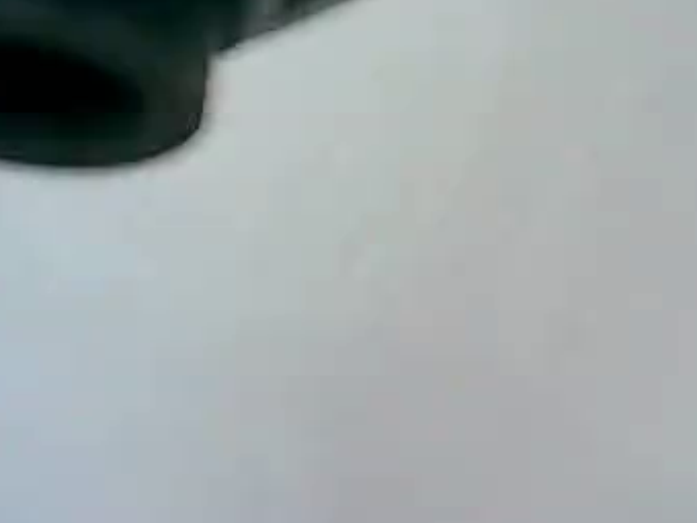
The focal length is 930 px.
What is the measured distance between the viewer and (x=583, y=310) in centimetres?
27.8

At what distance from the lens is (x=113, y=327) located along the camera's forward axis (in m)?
0.291

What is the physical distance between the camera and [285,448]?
0.275 meters

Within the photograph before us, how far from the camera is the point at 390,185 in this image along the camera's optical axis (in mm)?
297

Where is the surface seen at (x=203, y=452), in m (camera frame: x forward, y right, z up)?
(0.277, -0.042, -0.056)

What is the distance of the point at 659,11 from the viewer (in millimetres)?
306

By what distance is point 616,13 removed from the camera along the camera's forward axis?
0.307m

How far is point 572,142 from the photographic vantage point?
0.969ft

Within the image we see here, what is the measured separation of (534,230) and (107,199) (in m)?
0.134

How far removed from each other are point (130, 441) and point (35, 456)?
0.027 meters

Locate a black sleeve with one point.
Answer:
[25, 46]

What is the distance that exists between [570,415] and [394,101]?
0.380 feet

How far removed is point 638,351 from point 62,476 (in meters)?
0.173

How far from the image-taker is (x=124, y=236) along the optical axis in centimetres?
29.9

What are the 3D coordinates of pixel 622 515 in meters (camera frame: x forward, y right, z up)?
(0.259, 0.078, -0.073)
